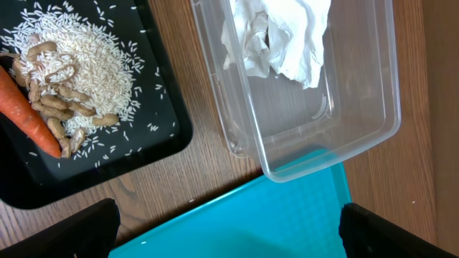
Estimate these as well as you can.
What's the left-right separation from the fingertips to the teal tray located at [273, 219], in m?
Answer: 0.066 metres right.
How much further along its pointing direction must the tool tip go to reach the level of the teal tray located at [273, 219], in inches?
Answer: Approx. 7.4 inches.
